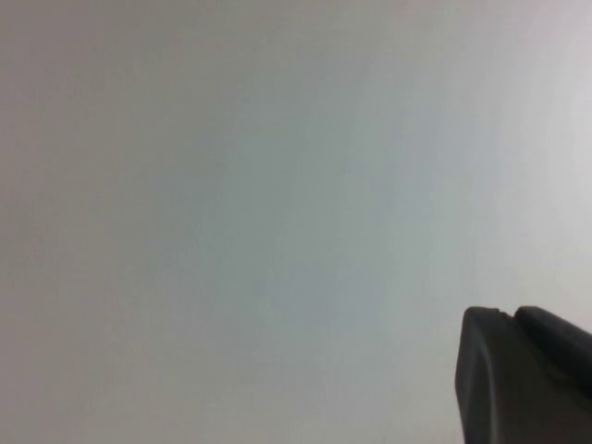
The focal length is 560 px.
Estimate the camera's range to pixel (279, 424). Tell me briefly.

Close to 750 mm.

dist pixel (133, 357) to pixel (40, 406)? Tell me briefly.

About 124 mm apart.

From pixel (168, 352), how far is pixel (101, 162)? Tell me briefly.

About 247 mm apart.

